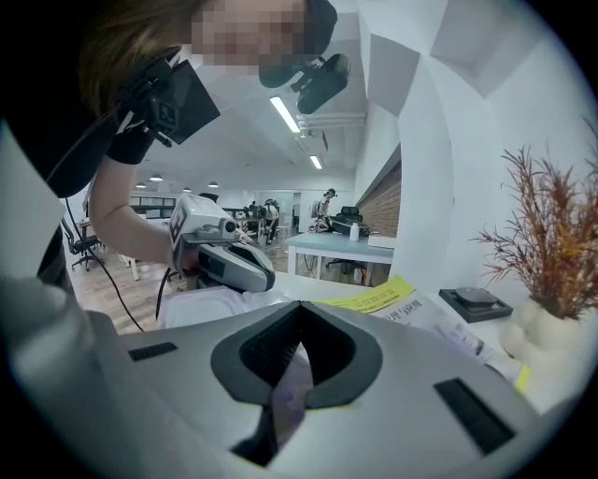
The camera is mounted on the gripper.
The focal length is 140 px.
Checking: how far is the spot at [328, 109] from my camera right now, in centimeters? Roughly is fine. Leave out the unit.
227

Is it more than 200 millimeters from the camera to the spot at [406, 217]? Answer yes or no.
Yes

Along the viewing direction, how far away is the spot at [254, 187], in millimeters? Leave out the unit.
4421

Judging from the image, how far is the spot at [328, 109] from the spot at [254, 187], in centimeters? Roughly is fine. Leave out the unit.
316

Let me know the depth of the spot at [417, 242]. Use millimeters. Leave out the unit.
411

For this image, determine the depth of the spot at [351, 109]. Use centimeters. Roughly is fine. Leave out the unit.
214

